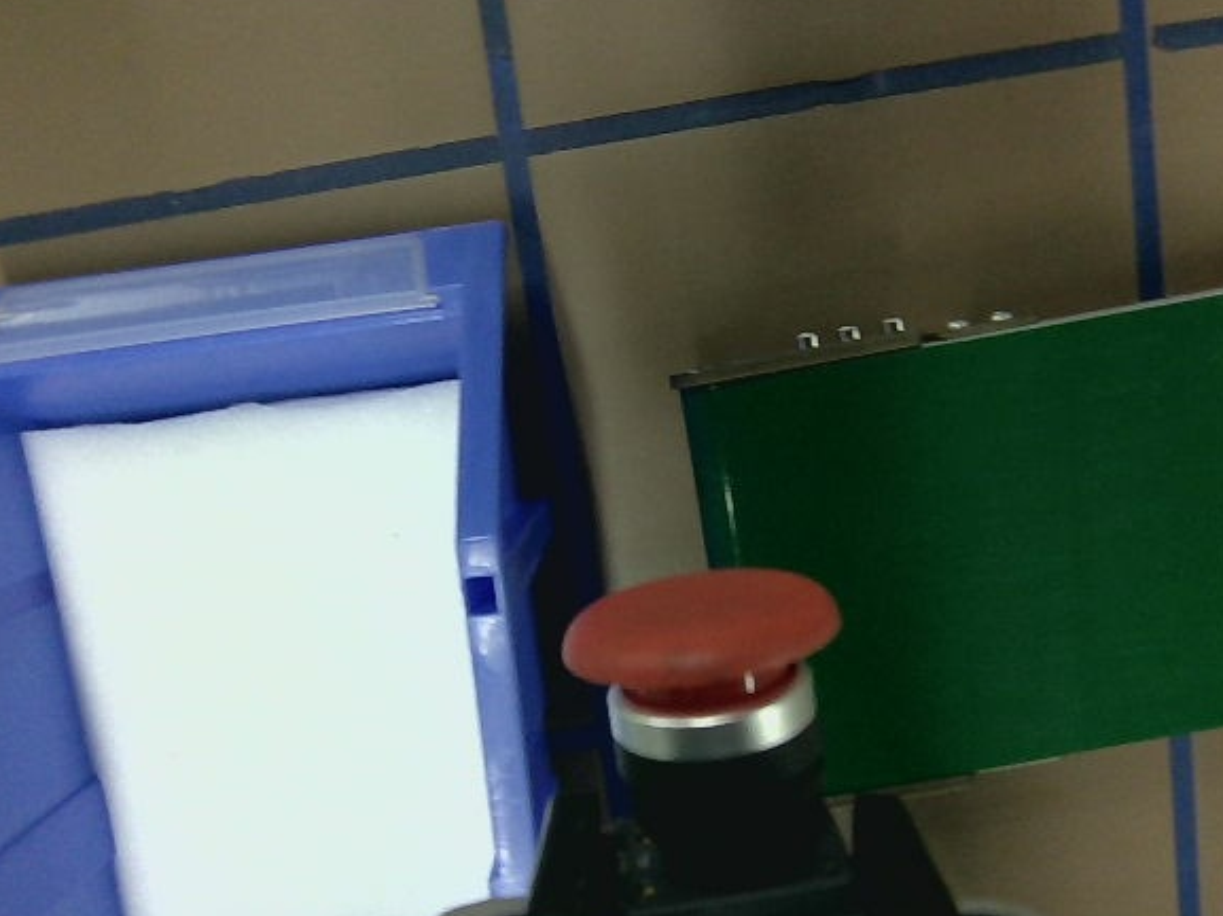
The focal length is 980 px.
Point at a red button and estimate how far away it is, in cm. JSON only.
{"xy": [706, 641], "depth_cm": 14.9}
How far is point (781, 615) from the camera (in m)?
0.156
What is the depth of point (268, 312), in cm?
32.3
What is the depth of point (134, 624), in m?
0.374
